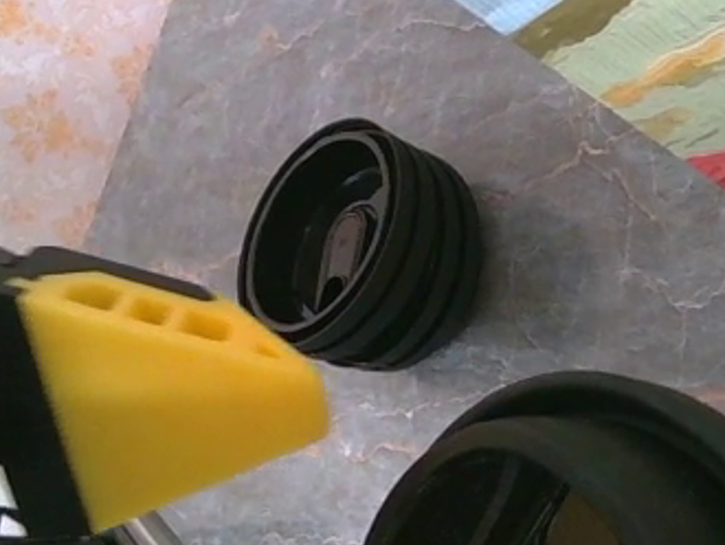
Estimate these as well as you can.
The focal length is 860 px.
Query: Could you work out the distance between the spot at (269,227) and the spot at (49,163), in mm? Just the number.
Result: 439
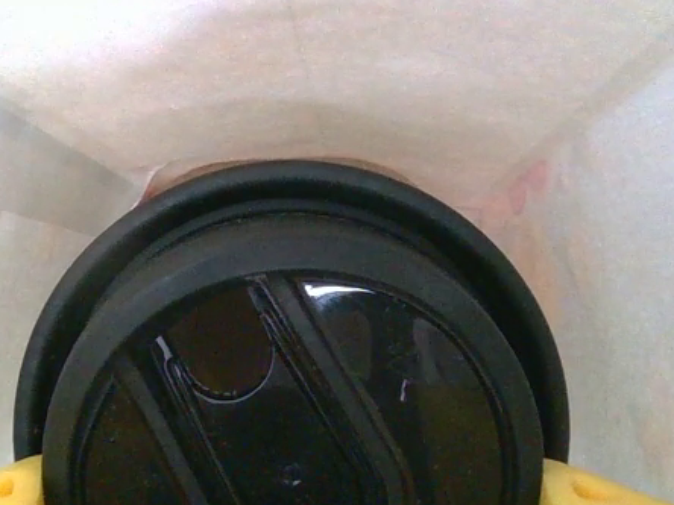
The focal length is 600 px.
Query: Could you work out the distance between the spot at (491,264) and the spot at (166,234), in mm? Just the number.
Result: 49
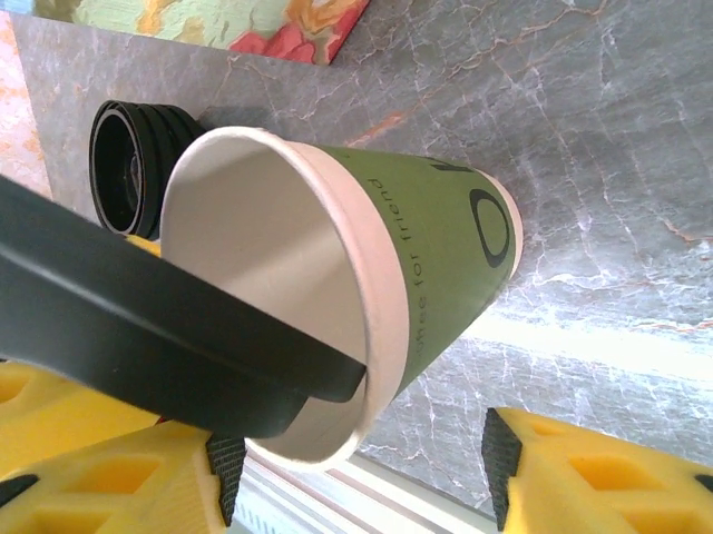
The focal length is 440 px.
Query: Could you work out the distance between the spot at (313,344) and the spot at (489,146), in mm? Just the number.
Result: 131
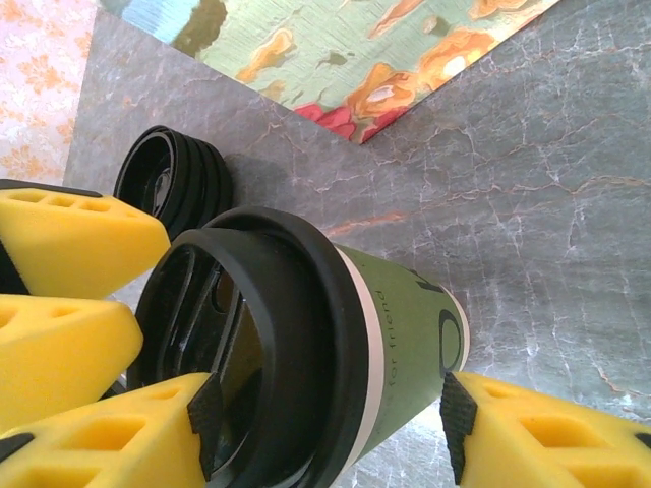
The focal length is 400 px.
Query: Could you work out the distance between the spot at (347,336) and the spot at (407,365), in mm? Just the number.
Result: 36
